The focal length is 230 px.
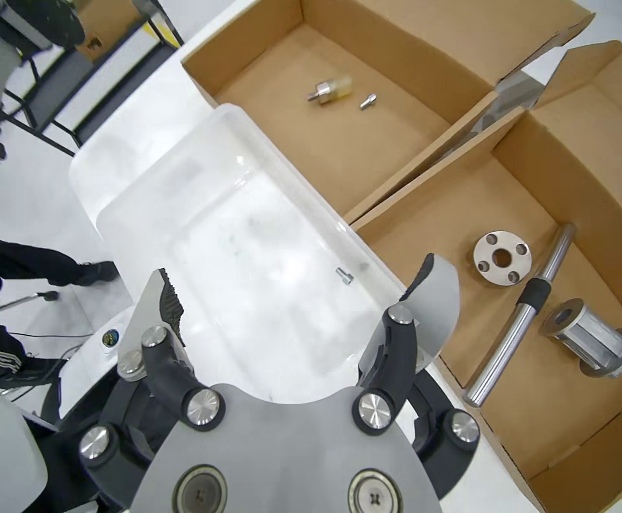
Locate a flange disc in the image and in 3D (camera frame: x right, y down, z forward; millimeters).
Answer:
(502, 257), at (223, 21, 241)

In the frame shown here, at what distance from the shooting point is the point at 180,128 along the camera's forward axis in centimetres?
37.9

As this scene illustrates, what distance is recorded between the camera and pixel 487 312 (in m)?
0.241

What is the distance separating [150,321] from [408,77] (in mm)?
384

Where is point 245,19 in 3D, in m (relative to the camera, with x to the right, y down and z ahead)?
(-0.076, -0.314, 0.327)

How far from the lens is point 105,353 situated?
0.607 m

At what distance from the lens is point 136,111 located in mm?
403

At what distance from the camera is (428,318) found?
81mm

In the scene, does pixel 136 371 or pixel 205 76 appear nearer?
pixel 136 371

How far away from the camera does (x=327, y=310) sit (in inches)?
10.91

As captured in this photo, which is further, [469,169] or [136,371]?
[469,169]

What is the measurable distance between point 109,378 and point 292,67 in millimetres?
858

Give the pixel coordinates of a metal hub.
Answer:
(580, 334)

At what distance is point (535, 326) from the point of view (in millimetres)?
227

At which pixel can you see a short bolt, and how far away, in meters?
[368,102], 0.322 meters

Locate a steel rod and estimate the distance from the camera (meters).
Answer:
(520, 316), 0.186 meters

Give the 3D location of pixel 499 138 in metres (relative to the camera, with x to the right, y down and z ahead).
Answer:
(0.230, -0.113, 0.252)

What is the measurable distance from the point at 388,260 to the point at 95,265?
129.6 centimetres

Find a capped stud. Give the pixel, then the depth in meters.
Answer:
(331,90), 0.328 meters

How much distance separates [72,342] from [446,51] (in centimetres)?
164.5

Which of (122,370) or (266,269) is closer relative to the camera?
(122,370)

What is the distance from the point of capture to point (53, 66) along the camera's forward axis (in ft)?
2.514
